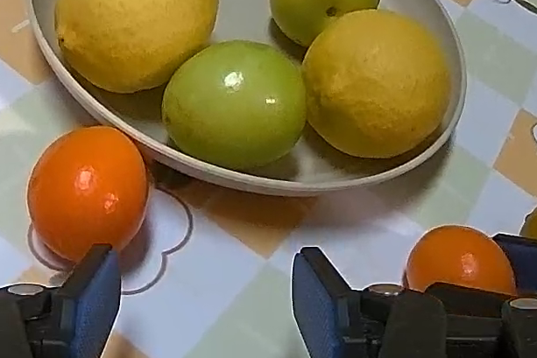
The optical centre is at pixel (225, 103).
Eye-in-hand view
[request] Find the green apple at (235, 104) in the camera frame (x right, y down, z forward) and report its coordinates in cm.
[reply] [1.0, -0.1, 21.4]
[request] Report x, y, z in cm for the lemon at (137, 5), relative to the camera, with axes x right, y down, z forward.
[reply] [-2.2, -3.4, 21.8]
